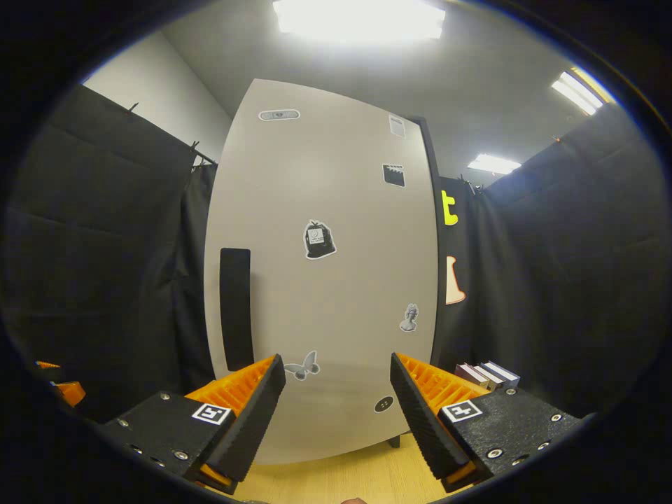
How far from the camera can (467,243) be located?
1.146 metres

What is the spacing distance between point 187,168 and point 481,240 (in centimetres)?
180.6

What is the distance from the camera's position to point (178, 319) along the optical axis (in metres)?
0.805

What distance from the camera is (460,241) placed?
1.154 metres

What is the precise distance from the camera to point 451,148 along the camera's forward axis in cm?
251.1

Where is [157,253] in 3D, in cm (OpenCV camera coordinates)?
(-87.4, -0.1, 84.9)

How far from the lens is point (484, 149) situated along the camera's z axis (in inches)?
91.23

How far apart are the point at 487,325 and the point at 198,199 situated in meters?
1.689

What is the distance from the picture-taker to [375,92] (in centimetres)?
166.4

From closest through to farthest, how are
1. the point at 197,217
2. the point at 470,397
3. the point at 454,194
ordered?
the point at 470,397 → the point at 197,217 → the point at 454,194

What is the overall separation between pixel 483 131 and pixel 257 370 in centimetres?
315.6

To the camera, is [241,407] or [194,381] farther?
[194,381]

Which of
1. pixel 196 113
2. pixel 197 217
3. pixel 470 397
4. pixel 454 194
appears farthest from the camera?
pixel 196 113

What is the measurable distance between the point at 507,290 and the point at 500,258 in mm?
204

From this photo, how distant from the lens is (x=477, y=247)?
1.122m

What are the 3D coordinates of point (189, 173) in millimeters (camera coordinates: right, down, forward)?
(-865, -530, 1047)

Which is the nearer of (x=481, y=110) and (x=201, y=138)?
(x=481, y=110)

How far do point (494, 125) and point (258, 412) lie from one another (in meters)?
3.118

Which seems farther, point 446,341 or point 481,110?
point 481,110

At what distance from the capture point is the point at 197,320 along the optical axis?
0.843 metres

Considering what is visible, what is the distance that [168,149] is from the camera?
88.2 centimetres

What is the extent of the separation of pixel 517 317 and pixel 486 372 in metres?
0.547

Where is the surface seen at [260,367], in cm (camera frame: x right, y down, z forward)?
(-5.1, 8.7, 12.5)
